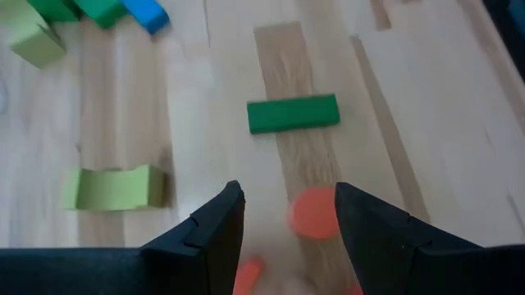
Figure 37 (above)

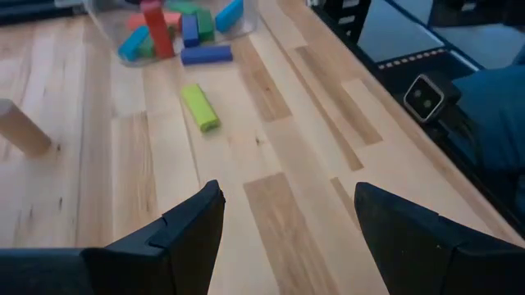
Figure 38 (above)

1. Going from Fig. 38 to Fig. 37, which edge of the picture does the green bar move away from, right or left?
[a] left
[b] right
a
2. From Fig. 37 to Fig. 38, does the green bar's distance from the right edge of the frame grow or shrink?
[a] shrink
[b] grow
b
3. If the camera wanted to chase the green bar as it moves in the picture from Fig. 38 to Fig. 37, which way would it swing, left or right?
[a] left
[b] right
b
